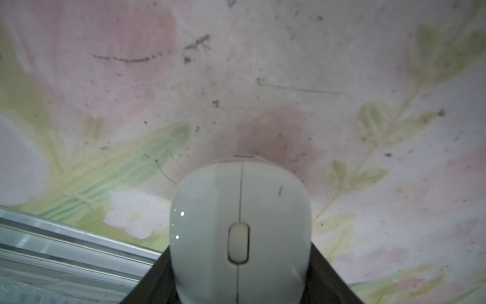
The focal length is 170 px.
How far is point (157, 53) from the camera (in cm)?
6.9
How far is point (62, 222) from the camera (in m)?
0.115
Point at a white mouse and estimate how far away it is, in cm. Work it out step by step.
Position in the image: (240, 226)
Opposite edges: (169, 230), (310, 230)
Apparent span = 310 - 169 = 141 px
Physical span ≈ 5.4 cm
Distance = focal length × physical span / apparent span = 170 × 5.4 / 141 = 6.5 cm
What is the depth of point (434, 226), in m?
0.132
